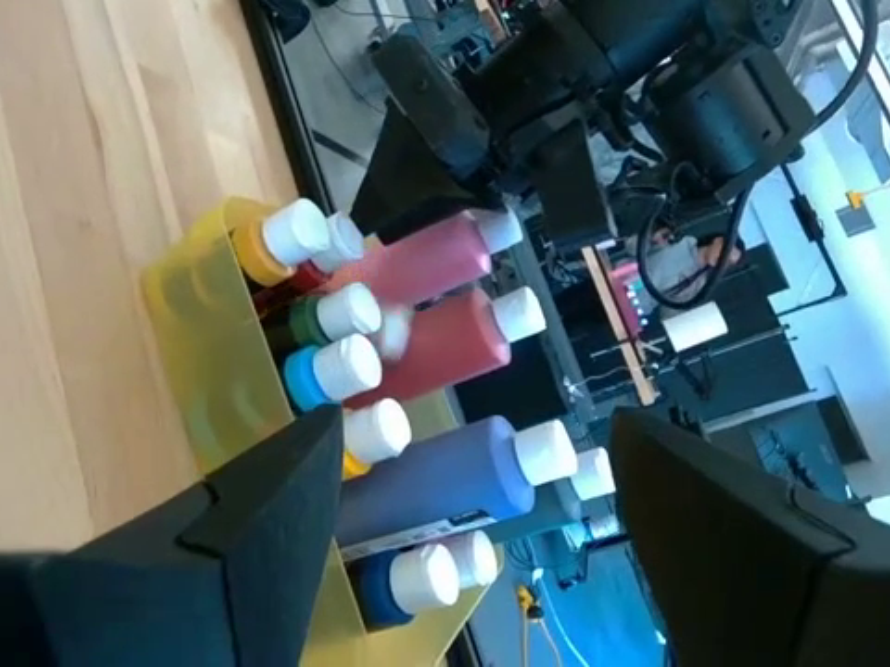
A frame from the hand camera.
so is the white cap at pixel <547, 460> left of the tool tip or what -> No
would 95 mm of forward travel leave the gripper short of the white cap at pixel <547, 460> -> Yes
